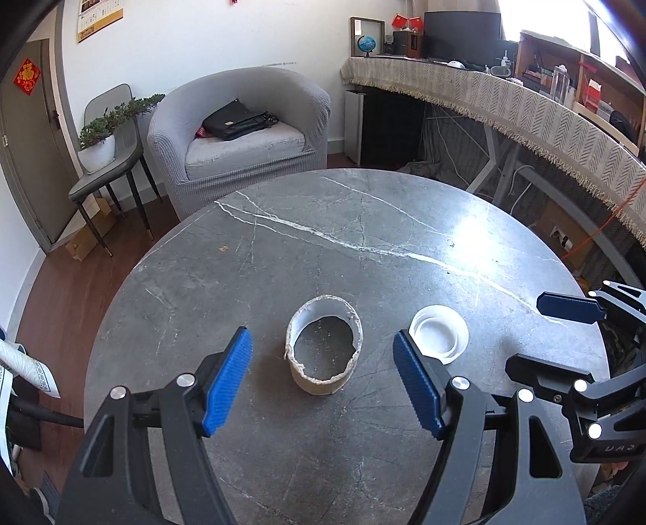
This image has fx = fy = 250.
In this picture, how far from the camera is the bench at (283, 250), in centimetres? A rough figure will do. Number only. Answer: 21
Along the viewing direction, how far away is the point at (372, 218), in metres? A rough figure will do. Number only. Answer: 0.24
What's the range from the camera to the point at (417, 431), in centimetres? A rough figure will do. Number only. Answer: 11
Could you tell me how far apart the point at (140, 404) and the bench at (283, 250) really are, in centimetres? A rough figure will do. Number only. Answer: 16
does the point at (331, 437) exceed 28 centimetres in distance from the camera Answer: No
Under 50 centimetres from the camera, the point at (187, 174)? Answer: No
